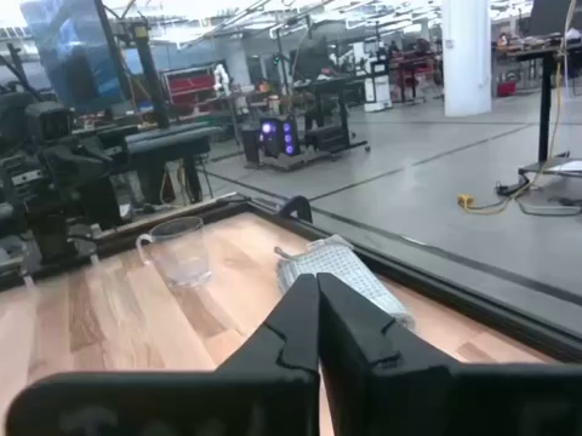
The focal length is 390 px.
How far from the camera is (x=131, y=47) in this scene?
1.435 meters

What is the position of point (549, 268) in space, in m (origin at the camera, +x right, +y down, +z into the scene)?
(1.288, 0.251, 2.005)

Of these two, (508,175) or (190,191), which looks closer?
(190,191)

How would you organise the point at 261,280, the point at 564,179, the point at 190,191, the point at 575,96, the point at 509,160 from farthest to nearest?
the point at 575,96
the point at 509,160
the point at 564,179
the point at 190,191
the point at 261,280

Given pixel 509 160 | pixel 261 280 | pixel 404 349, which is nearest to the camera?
pixel 404 349

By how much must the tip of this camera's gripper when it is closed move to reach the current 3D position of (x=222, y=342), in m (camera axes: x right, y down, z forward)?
(-0.079, 0.112, 0.304)

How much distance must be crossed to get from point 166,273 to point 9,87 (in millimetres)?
395

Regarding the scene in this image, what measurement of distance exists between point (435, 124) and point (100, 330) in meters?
5.658

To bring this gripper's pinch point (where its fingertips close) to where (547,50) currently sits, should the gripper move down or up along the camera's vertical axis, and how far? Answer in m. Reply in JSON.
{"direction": "up", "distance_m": 1.106}

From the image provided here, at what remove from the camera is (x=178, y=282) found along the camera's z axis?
546mm

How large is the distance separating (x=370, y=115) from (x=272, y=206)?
5.726m

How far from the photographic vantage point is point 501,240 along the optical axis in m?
2.364

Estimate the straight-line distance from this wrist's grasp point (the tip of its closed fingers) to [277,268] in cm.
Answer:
41.4

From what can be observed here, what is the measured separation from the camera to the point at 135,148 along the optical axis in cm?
106.0

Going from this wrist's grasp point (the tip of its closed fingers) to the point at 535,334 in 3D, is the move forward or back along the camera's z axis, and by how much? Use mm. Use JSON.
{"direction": "forward", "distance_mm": 230}

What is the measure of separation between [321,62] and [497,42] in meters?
2.364

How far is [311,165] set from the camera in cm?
487.1

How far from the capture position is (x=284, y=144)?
4.886 meters

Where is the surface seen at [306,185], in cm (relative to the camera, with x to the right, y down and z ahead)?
(15.1, -33.0, 408.1)

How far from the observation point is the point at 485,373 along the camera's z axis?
36 millimetres

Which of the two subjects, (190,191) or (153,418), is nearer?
(153,418)

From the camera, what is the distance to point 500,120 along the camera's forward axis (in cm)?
509.4

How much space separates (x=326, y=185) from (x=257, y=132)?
5.513 ft

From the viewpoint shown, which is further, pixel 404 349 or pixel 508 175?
pixel 508 175

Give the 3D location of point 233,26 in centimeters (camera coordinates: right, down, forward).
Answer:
(-76.9, -255.2, 520.1)

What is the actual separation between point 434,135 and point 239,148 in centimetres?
267.2

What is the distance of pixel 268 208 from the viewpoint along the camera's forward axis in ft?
2.568
